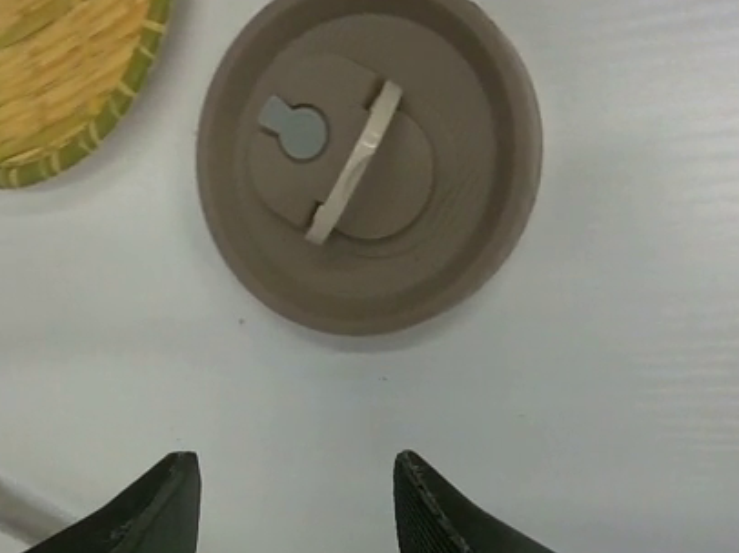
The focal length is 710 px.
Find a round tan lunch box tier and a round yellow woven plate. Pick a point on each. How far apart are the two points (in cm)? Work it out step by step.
Round tan lunch box tier: at (443, 202), depth ≈ 22.5 cm
Round yellow woven plate: at (0, 57), depth ≈ 28.8 cm
Gap in the image plane ≈ 18.3 cm
Depth gap = 28.8 − 22.5 = 6.3 cm
Straight-line distance = √(gap in the image plane² + depth gap²) = √(18.3² + 6.3²) = 19.4 cm
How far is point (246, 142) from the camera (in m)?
0.245
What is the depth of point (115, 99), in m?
0.256
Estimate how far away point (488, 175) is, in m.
0.218
